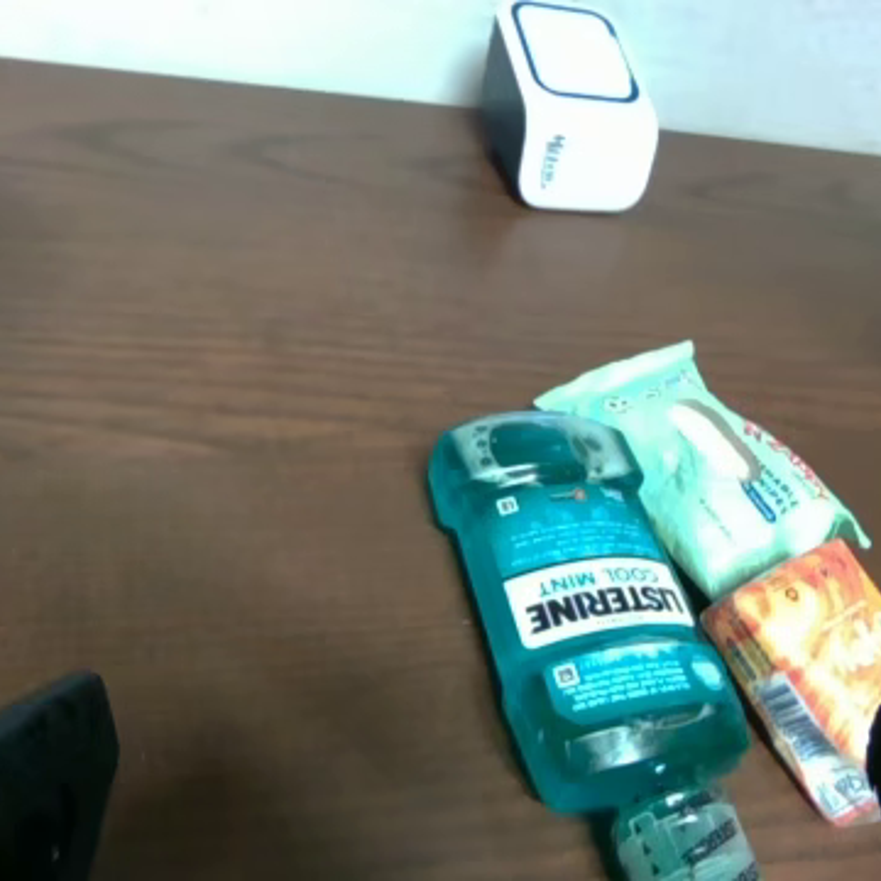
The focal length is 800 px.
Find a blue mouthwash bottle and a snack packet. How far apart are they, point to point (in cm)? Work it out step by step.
Blue mouthwash bottle: pixel (620, 698), depth ≈ 21.2 cm
Snack packet: pixel (811, 637), depth ≈ 23.8 cm
Difference in the image plane ≈ 6.3 cm
Depth difference = 23.8 - 21.2 = 2.6 cm
Distance = √(difference in the image plane² + depth difference²) = √(6.3² + 2.6²) = 6.8 cm
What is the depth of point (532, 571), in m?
0.242
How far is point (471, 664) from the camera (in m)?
0.254
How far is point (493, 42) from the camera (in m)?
0.505
